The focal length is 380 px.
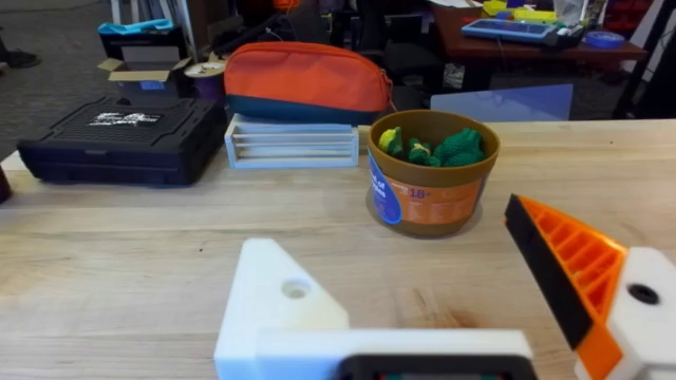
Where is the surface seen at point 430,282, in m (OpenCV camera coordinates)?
(0.095, 0.088, 0.382)

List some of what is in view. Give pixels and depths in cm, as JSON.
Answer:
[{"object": "black case", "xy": [121, 131], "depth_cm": 54.2}, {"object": "bucket", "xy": [433, 174], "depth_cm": 37.2}]

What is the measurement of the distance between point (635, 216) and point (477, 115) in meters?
1.230

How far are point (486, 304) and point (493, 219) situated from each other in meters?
0.134

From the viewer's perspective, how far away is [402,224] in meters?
0.428

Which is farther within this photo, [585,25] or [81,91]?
[81,91]

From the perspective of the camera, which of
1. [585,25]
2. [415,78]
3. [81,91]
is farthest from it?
[81,91]

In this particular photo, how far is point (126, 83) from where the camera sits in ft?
10.075

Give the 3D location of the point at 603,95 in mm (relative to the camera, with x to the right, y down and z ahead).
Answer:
(2052, -752, 2935)

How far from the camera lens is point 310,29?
1.588 meters

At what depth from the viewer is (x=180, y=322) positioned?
13.72 inches

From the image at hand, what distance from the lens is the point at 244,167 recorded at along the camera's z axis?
0.561 metres

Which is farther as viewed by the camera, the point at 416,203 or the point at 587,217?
the point at 587,217

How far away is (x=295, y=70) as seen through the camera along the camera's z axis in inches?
21.58

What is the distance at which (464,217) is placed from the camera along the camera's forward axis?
0.422 m

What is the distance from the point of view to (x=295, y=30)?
1.529 meters

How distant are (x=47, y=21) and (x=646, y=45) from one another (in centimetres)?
711.9

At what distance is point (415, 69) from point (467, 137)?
6.434 feet
